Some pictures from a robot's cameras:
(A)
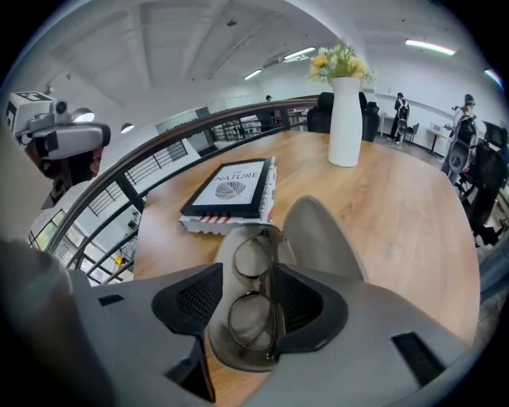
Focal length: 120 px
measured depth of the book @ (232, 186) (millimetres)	240
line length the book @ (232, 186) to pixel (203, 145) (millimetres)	7437
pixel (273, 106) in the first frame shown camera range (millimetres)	796
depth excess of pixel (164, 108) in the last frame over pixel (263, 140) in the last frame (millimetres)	3088
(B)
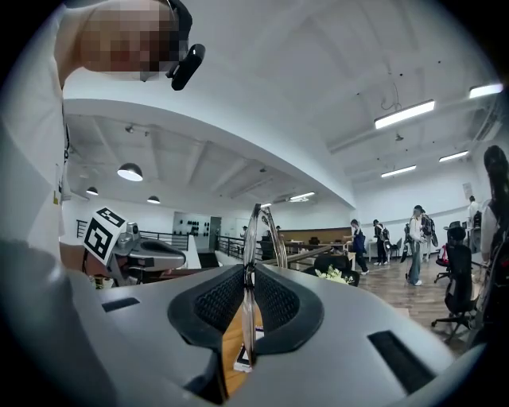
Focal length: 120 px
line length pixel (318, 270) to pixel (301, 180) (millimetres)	1423
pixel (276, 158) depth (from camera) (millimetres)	1424
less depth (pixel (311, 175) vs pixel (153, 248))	pixel (153, 248)
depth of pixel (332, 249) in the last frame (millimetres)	2301
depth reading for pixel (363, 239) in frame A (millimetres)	139
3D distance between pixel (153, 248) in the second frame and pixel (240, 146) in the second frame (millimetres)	1248
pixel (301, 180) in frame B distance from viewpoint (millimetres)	1964
